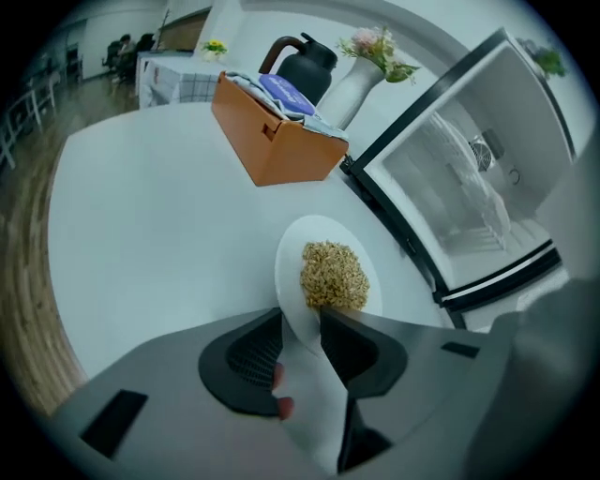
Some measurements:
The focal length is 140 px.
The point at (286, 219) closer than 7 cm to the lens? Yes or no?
No.
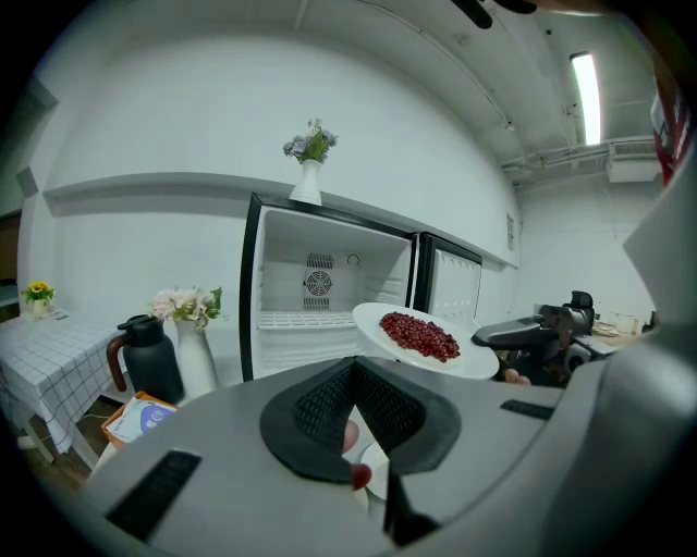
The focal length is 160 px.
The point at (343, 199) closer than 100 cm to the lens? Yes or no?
Yes.
